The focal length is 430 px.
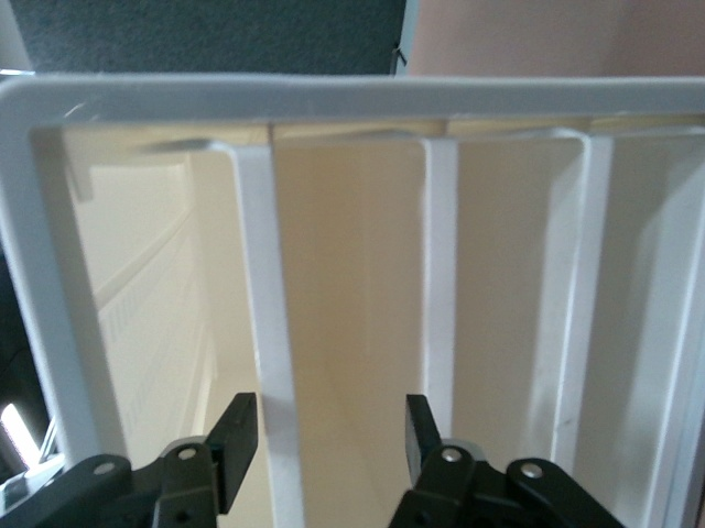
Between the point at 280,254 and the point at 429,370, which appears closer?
the point at 280,254

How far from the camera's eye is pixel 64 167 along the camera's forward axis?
0.415 ft

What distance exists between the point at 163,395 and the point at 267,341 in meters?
0.156

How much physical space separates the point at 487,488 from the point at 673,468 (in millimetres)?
189

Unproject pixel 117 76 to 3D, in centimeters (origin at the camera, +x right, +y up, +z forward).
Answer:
(-6.6, 5.3, 11.7)

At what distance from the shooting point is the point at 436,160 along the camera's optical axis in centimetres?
15.2

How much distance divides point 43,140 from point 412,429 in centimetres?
13.8

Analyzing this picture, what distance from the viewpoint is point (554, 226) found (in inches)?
7.52

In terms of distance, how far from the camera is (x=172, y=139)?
13.5cm

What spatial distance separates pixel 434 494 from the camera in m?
0.092

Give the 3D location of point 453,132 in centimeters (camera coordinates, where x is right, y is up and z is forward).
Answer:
(3.5, 4.9, 15.2)

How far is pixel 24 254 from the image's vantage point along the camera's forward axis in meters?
0.119

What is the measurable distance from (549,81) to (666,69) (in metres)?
0.144

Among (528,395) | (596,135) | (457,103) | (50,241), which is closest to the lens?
(50,241)

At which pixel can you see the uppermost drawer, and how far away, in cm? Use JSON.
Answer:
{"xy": [143, 330], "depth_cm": 22.9}

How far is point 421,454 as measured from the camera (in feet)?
0.401

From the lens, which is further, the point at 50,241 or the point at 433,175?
the point at 433,175

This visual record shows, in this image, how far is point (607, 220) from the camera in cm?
19.8
